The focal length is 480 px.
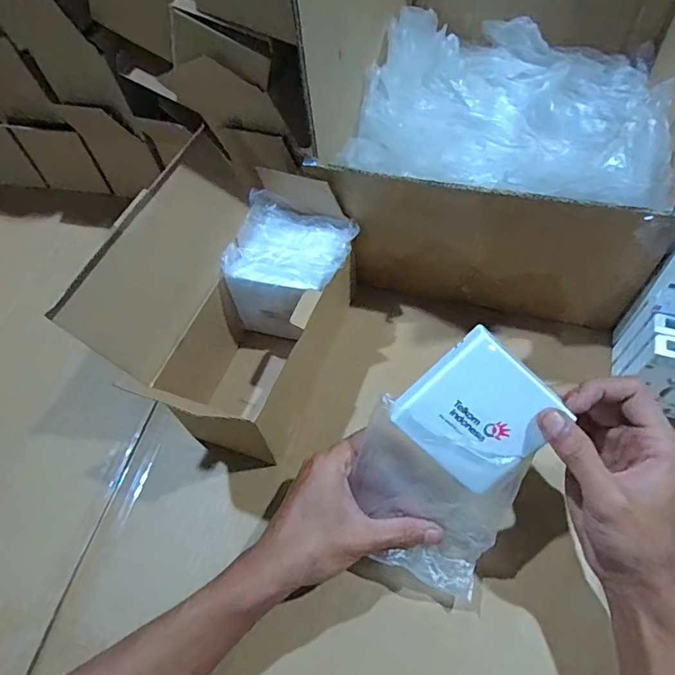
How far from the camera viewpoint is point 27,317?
21.33 inches

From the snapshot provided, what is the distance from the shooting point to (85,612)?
37.5cm

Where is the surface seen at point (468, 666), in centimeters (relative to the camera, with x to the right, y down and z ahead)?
(9.1, 22.8, 33.6)

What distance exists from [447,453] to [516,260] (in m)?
0.214

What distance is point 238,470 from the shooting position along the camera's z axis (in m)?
0.428

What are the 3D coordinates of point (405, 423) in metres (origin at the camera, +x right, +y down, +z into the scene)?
(0.046, 0.058, 0.326)

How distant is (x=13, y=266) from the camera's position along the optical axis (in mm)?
550

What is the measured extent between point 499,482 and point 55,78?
0.595 meters

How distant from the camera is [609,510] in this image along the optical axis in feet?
0.924

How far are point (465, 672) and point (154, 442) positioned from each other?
313mm

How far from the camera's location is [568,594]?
13.98 inches

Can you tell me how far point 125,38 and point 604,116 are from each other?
1.558 ft

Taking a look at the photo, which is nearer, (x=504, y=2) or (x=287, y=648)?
(x=287, y=648)

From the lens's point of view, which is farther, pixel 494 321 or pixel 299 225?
pixel 494 321

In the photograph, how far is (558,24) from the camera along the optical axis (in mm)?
542

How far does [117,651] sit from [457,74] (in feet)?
1.891

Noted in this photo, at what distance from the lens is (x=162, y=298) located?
387mm

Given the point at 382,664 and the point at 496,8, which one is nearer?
the point at 382,664

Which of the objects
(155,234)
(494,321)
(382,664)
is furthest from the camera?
(494,321)

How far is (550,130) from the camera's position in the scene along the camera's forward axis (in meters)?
0.484

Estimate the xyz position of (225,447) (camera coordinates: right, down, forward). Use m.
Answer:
(-0.101, 0.099, 0.437)

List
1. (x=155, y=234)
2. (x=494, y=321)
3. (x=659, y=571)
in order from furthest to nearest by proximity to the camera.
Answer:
1. (x=494, y=321)
2. (x=155, y=234)
3. (x=659, y=571)

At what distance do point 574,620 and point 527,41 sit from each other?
21.54 inches
